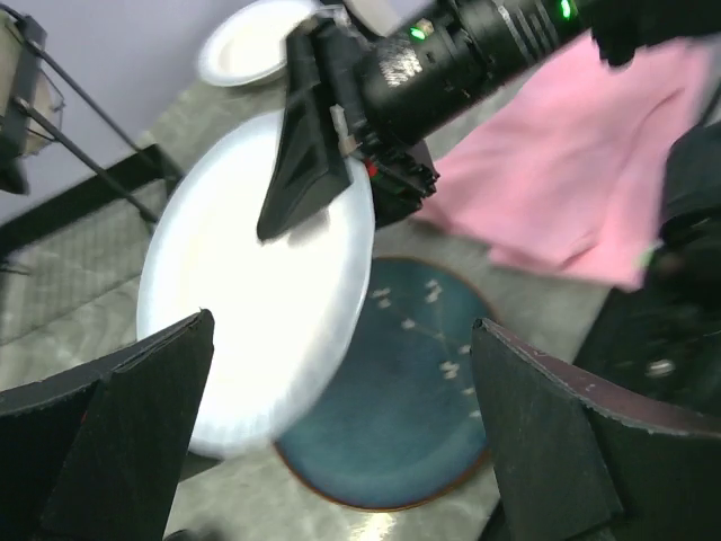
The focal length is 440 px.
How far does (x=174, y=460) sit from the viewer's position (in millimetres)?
118

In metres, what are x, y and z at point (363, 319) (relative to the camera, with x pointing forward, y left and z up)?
(0.417, -0.004, -0.043)

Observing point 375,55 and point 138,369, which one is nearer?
point 138,369

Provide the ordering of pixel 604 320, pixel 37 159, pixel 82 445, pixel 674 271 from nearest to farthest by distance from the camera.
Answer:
pixel 82 445 → pixel 674 271 → pixel 604 320 → pixel 37 159

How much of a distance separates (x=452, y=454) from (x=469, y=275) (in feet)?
0.537

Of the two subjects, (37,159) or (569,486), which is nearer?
(569,486)

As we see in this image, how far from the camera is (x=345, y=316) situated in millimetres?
210

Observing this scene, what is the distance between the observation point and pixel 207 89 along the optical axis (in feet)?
2.356

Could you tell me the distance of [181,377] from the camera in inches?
4.81

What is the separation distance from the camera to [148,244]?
575 millimetres

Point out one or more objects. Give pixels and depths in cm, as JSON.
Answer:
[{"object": "teal plate", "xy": [394, 423], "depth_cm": 36.5}]

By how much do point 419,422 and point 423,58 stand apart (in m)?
0.269

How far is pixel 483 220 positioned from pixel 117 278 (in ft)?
1.490

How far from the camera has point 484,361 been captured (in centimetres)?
13.1

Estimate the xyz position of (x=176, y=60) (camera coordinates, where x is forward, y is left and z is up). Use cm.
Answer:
(71.7, 30.0, 35.0)

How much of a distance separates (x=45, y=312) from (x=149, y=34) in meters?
0.439

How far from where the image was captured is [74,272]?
0.596 meters

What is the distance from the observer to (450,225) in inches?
17.24
